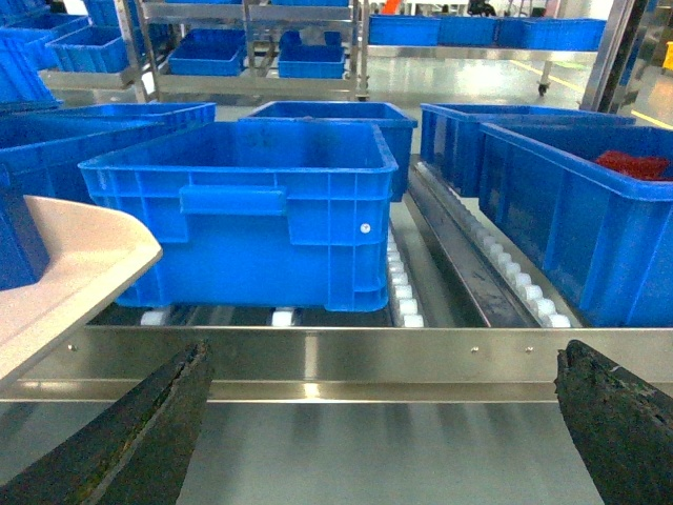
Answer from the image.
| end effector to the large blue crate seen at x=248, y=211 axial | 29.6 cm |
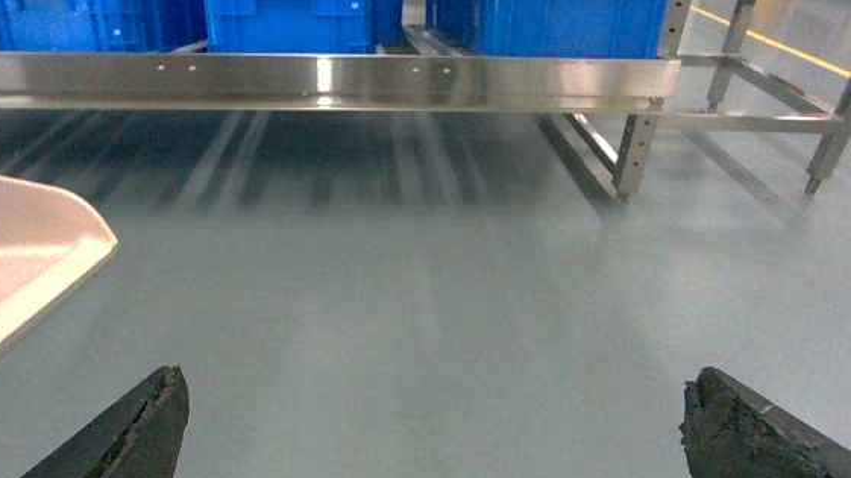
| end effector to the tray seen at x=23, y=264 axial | 17.9 cm |
